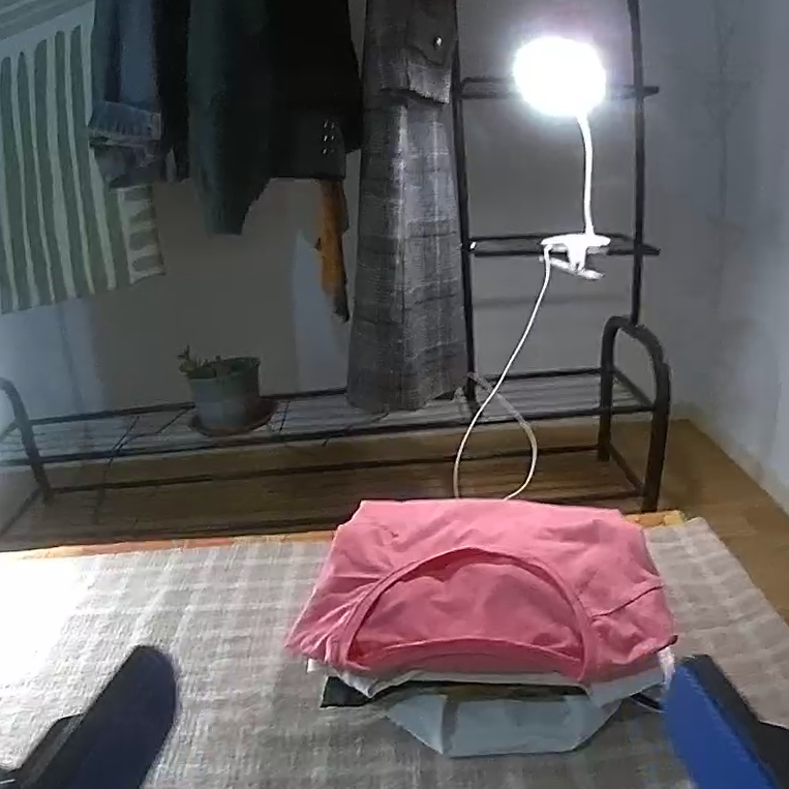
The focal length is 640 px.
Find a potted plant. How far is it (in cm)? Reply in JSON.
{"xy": [223, 386], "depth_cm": 113.7}
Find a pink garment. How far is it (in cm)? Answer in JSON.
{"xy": [453, 586], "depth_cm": 46.7}
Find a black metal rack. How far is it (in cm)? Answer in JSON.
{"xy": [309, 419], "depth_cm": 123.1}
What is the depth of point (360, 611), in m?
0.443
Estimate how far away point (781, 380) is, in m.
1.210
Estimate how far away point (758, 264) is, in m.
1.229
